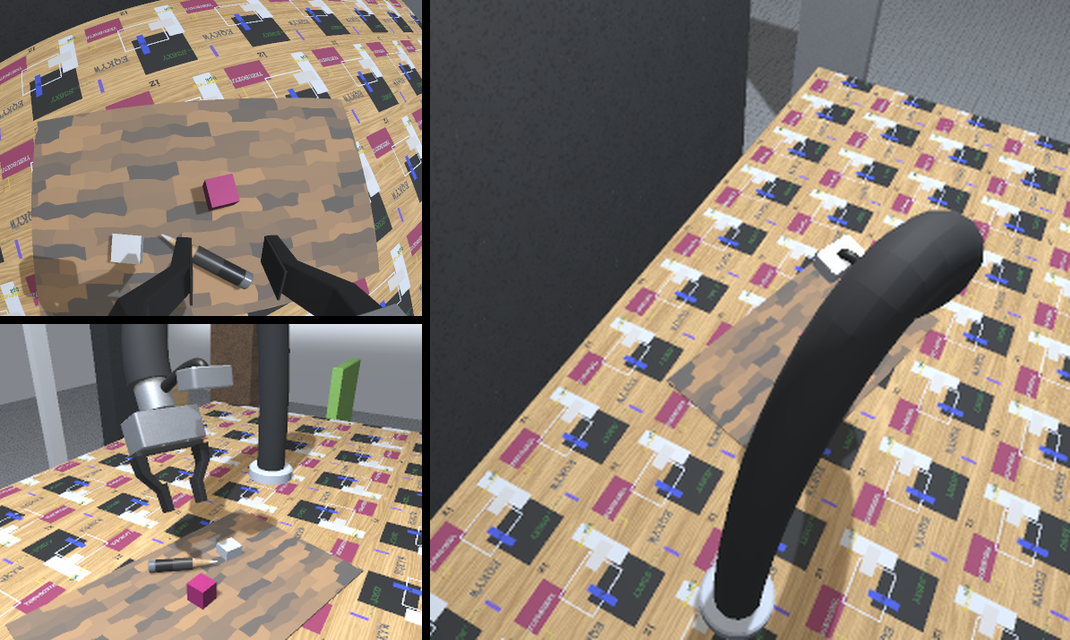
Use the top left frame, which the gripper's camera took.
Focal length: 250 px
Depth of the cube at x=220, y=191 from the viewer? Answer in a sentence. From where the picture was taken, the cube at x=220, y=191 is about 22.5 cm away.
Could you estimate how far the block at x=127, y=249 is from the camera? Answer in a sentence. From the viewpoint of this photo, the block at x=127, y=249 is 20.7 cm away.
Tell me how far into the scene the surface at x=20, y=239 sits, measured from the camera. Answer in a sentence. The depth of the surface at x=20, y=239 is 20.8 cm.
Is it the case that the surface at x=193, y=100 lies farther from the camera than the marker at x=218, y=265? Yes.
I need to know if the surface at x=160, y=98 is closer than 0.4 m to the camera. Yes.
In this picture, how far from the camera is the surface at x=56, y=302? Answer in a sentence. The z-distance from the camera to the surface at x=56, y=302 is 19.1 cm.
